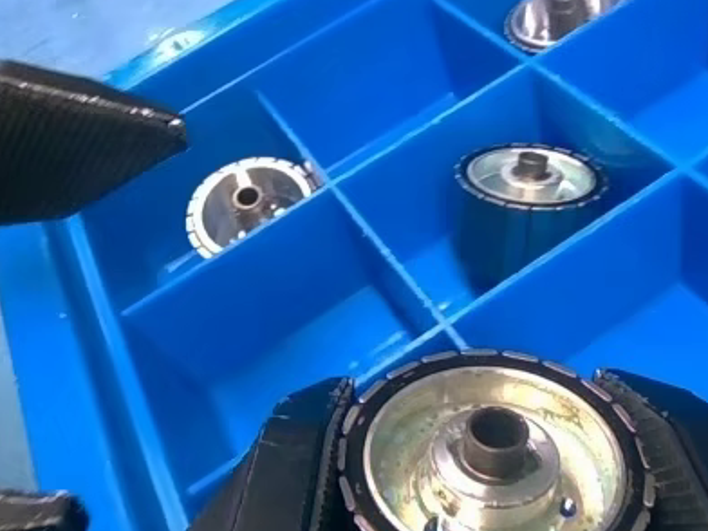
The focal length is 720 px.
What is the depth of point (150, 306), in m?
0.156
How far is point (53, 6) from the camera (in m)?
0.364
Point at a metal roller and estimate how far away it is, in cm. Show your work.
Position in the image: (497, 486)
Endpoints: (351, 518), (649, 518)
Span in the image = 649 - 351 = 298 px
Actual span ≈ 3.1 cm
Distance from the camera = focal length × actual span / span in the image = 720 × 3.1 / 298 = 7.5 cm
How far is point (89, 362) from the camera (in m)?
0.135
